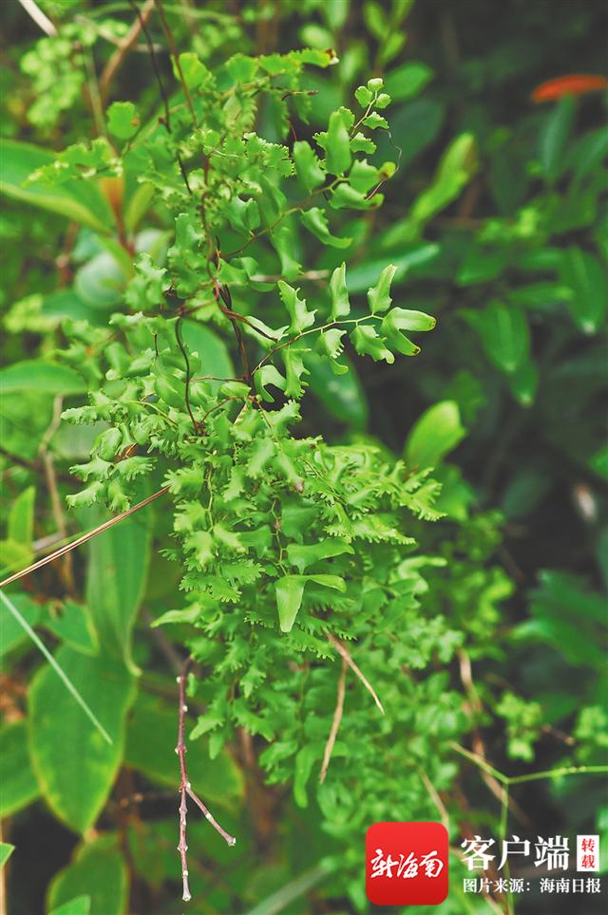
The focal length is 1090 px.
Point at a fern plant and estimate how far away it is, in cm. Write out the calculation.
Location: (245, 449)
Edge pixels: (194, 56), (342, 830)
Apparent size = sqrt((342 - 194)**2 + (830 - 56)**2) = 788 px
Actual size ~ 34.3 cm
Distance = focal length * actual size / apparent size = 1090 * 34.3 / 788 = 47.4 cm
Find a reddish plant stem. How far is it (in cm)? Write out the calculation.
Location: (188, 787)
Edge pixels: (184, 662), (190, 897)
Apparent size = sqrt((190 - 184)**2 + (897 - 662)**2) = 235 px
Actual size ~ 10.0 cm
Distance = focal length * actual size / apparent size = 1090 * 10.0 / 235 = 46.4 cm
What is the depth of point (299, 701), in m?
0.53
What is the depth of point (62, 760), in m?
0.65
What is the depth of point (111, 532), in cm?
63.1
